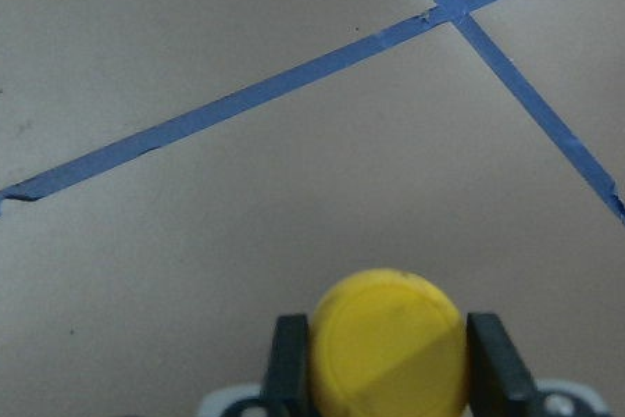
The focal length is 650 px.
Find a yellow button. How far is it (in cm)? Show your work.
Location: (389, 363)
Edge pixels: (310, 362), (467, 362)
Size in pixels = 467 - 310 = 157 px
Actual size ≈ 3.5 cm
Distance = focal length * actual size / size in pixels = 650 * 3.5 / 157 = 14.5 cm
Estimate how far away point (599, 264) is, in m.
0.237
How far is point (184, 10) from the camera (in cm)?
29.0
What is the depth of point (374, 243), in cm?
23.7
